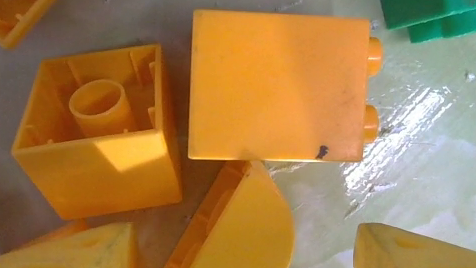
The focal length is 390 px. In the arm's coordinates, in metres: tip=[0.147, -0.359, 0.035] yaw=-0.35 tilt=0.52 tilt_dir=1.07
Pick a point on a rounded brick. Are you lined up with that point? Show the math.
Rounded brick: at (221, 255)
Where the gripper would land: (245, 217)
Offset right in the picture ≈ -0.007 m
Offset up in the picture ≈ -0.005 m
Picture right, in the arm's axes = (cos(yaw), sin(yaw)) = (cos(-0.35), sin(-0.35)) = (0.939, -0.343)
Picture up, in the arm's axes = (-sin(yaw), cos(yaw)) = (0.343, 0.939)
Move = offset right × picture right + offset up × picture up = -0.007 × (0.939, -0.343) + (-0.005) × (0.343, 0.939) = (-0.008, -0.002) m
New position = tip + move = (0.147, -0.359) + (-0.008, -0.002) = (0.139, -0.361) m
Distance to move = √((-0.008)² + (-0.002)²) = 0.008 m
Lined up (within 0.02 m)? 0.008 < 0.02, so yes
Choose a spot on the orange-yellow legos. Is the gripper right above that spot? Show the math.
Orange-yellow legos: at (276, 87)
Where the gripper would land: (245, 217)
Offset right in the picture ≈ 0.005 m
Offset up in the picture ≈ 0.032 m
Picture right, in the arm's axes = (cos(yaw), sin(yaw)) = (cos(-0.35), sin(-0.35)) = (0.939, -0.343)
Picture up, in the arm's axes = (-sin(yaw), cos(yaw)) = (0.343, 0.939)
Move = offset right × picture right + offset up × picture up = 0.005 × (0.939, -0.343) + 0.032 × (0.343, 0.939) = (0.016, 0.028) m
New position = tip + move = (0.147, -0.359) + (0.016, 0.028) = (0.163, -0.331) m
Distance to move = √(0.016² + 0.028²) = 0.032 m
Lined up (within 0.02 m)? 0.032 ≥ 0.02, so no
